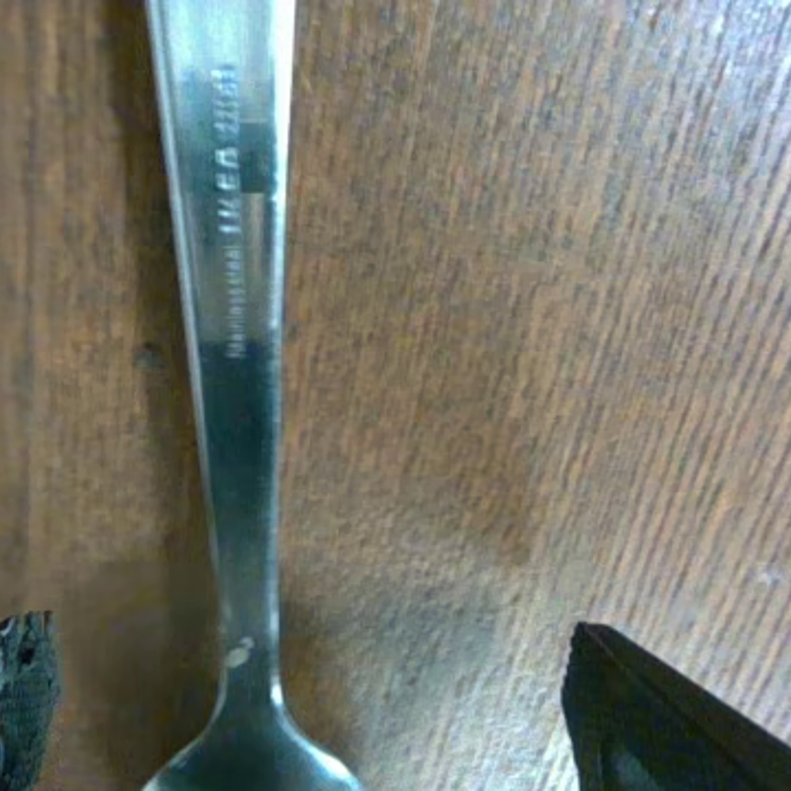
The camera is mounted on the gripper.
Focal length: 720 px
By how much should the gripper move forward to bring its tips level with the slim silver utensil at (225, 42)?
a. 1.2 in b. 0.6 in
b.
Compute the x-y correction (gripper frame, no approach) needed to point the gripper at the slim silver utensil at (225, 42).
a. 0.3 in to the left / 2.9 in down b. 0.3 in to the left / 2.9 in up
b.
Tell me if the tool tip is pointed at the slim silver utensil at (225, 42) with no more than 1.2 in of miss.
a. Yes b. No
b.
